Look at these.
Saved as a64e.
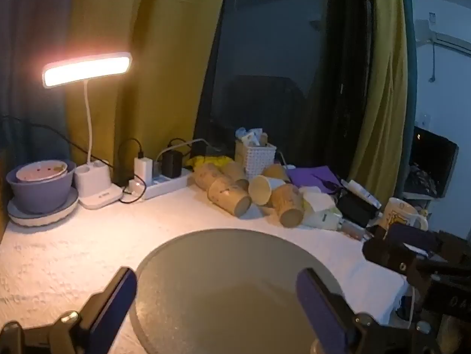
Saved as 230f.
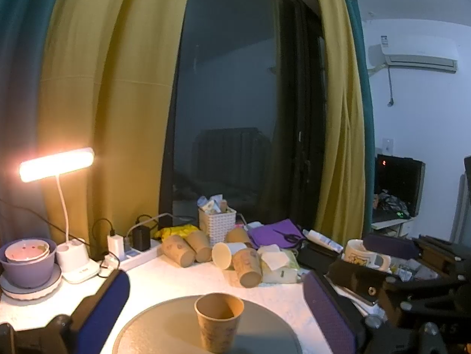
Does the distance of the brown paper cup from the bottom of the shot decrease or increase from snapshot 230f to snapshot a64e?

Increase

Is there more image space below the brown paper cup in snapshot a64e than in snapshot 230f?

Yes

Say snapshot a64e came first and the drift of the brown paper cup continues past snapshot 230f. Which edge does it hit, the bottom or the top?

The bottom

